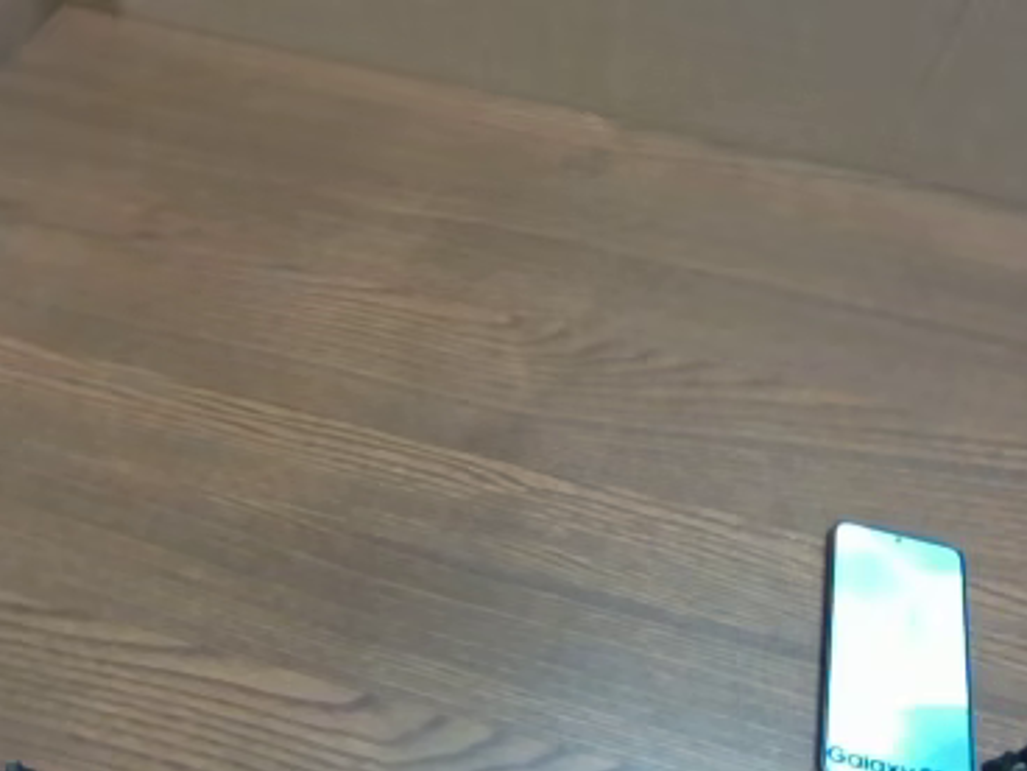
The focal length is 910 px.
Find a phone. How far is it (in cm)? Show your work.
Position in the image: (900, 752)
Edge pixels: (826, 665), (968, 672)
Size in the image = √((968 − 826)² + (672 − 665)²) = 142 px
Physical size ≈ 7.7 cm
Distance from the camera = focal length × physical size / size in the image = 910 × 7.7 / 142 = 49.3 cm
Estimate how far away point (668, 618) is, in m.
0.494
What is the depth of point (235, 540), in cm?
50.6
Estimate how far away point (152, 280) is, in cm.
61.5
